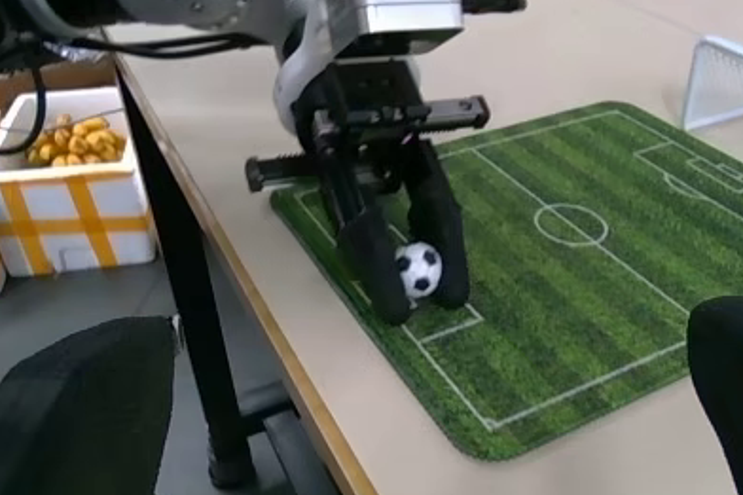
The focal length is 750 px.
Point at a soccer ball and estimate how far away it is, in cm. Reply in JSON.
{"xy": [421, 266], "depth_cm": 29.4}
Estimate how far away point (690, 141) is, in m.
0.417
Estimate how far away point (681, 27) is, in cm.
57.5
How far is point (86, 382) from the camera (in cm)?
7.6
